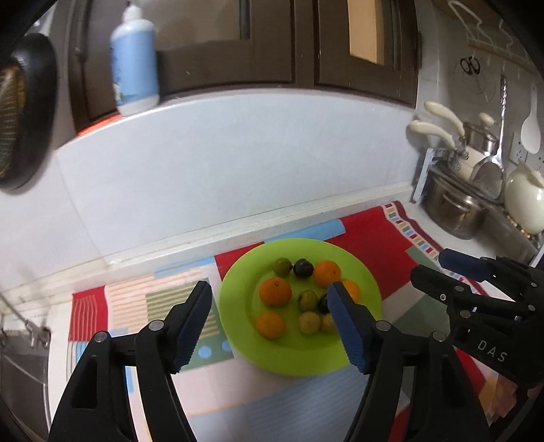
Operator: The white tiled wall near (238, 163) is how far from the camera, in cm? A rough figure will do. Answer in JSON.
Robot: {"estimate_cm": 27}
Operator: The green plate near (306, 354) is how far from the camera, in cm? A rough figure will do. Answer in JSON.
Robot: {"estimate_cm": 20}
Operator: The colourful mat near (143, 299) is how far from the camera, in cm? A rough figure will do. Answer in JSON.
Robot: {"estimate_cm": 26}
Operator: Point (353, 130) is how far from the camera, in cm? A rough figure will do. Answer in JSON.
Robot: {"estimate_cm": 30}
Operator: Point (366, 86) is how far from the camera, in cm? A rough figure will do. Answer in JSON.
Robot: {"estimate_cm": 32}
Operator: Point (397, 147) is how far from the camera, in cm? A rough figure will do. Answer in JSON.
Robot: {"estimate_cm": 37}
